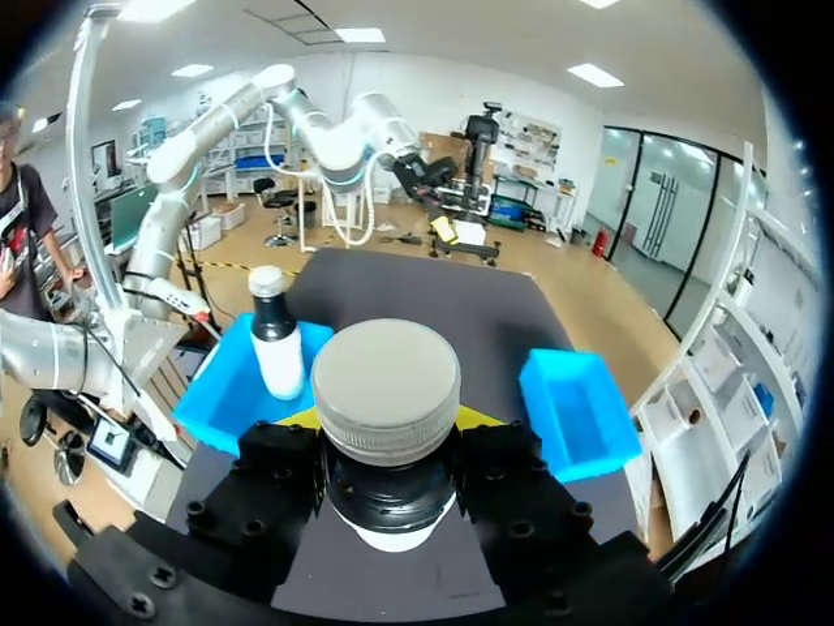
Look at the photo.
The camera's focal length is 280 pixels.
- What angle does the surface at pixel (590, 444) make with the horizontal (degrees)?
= 2
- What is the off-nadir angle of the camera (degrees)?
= 54
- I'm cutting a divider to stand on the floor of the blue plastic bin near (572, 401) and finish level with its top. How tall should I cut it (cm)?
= 7
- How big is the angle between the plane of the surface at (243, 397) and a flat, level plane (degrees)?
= 1
